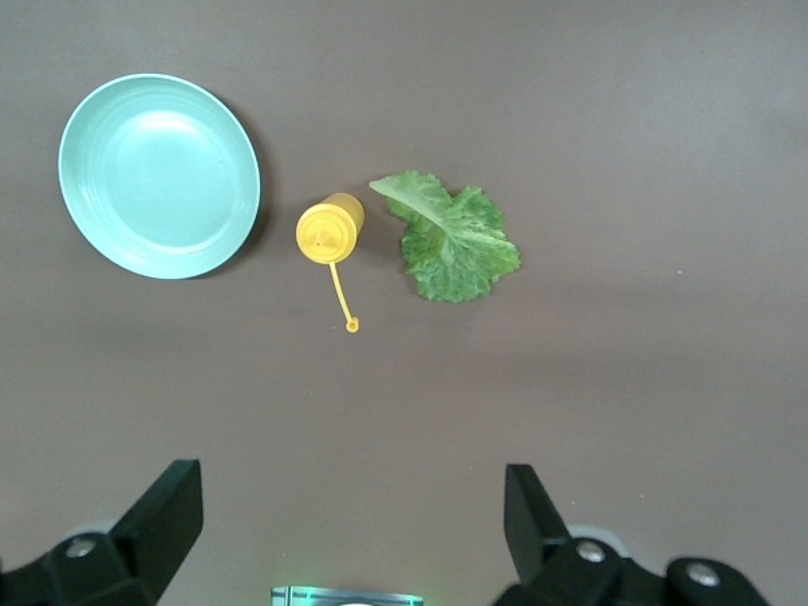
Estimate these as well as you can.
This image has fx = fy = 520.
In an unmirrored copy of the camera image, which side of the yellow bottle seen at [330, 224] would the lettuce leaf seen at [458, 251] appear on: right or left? right
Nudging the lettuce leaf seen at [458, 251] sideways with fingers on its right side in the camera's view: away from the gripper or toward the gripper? toward the gripper
